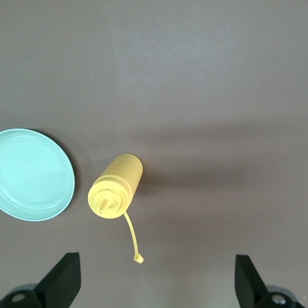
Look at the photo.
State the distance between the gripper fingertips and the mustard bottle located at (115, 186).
Around 239 millimeters to the mustard bottle located at (115, 186).
